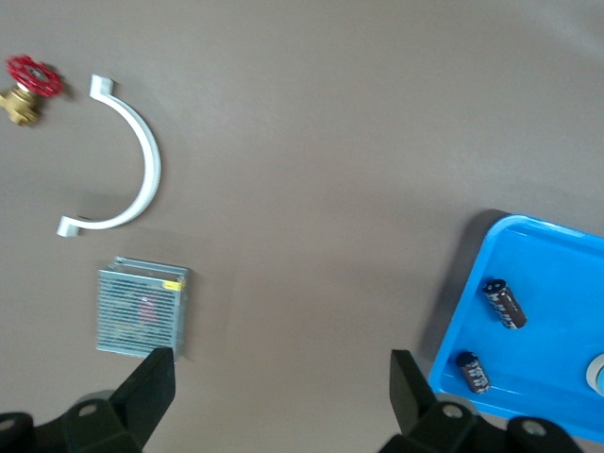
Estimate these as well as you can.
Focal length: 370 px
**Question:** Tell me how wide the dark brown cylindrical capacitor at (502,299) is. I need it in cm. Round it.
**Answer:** The dark brown cylindrical capacitor at (502,299): about 3 cm.

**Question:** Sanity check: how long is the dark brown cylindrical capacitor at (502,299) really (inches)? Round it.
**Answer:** I'd put the dark brown cylindrical capacitor at (502,299) at 3 in.

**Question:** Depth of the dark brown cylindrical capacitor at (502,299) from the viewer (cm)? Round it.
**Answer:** The dark brown cylindrical capacitor at (502,299) sits about 45 cm away.

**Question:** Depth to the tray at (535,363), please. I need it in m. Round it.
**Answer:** Looks like 0.50 m.

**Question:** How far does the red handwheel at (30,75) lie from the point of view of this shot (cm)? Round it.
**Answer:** The camera is 39 cm from the red handwheel at (30,75).

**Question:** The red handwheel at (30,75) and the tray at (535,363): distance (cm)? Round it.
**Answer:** About 72 cm.

